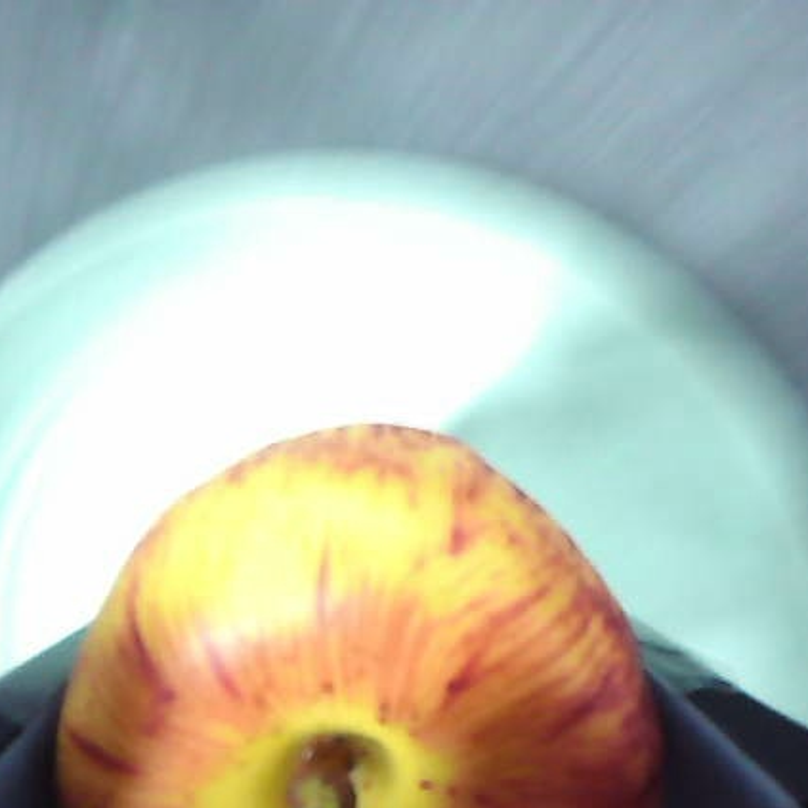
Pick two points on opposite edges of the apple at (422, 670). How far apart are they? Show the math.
True size ~ 5.9 cm
Edges: (75, 670), (640, 670)
Size in the image = 640 - 75 = 565 px
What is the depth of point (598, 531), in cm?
17.9
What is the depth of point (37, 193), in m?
0.209
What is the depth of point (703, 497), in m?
0.179
